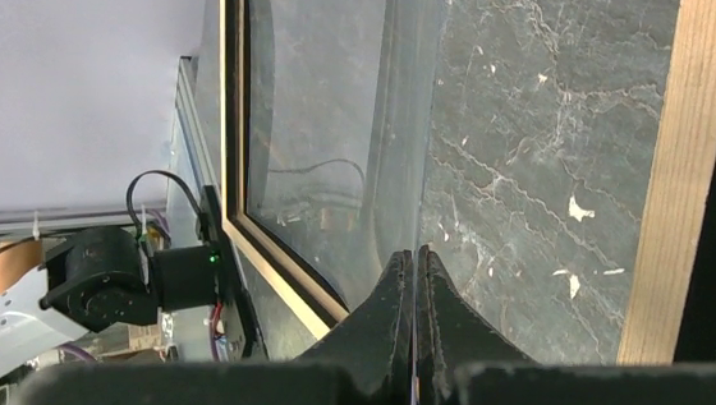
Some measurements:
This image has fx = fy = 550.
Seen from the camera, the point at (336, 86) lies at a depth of 33cm.
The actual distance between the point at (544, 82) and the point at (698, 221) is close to 8cm.
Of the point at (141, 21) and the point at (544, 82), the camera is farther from the point at (141, 21).
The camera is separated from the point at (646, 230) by 14cm.
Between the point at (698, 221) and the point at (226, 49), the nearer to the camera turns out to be the point at (698, 221).
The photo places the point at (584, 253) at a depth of 17cm.
